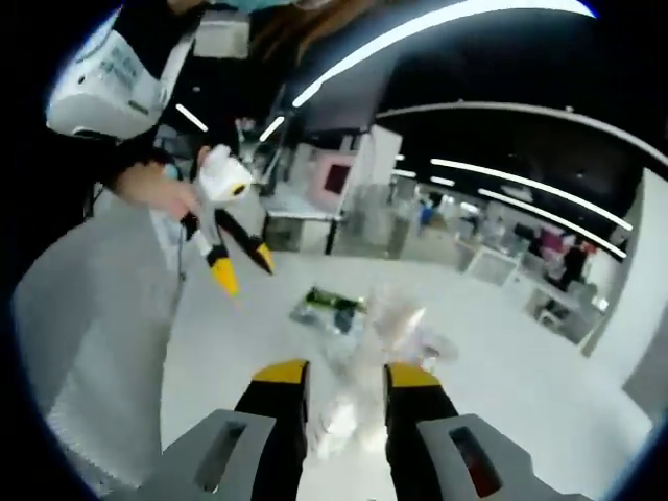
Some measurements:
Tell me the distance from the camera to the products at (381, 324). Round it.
roughly 20 cm
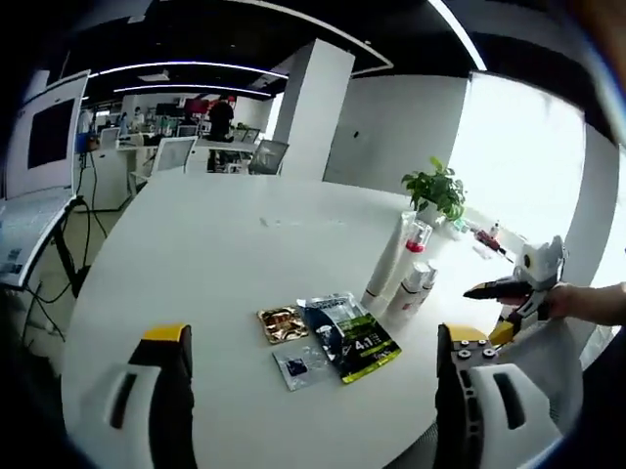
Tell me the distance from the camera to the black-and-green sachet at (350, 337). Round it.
roughly 28 cm
